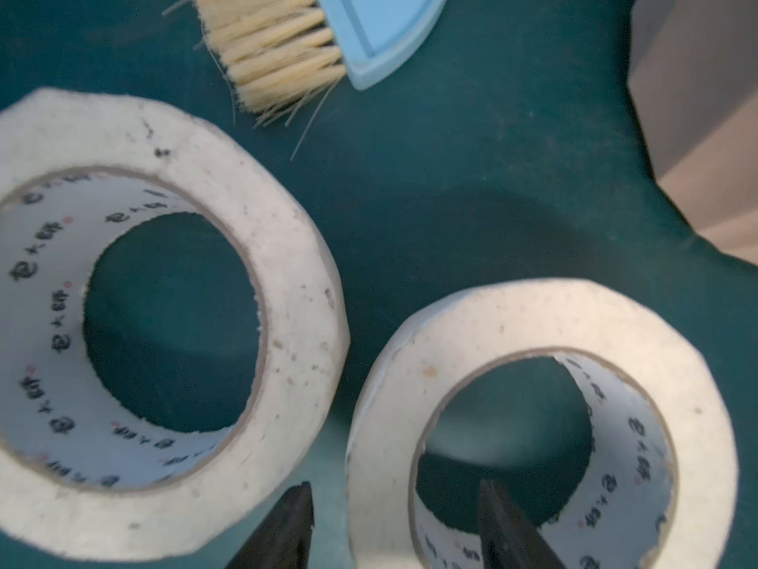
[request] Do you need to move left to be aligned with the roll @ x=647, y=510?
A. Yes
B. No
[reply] B
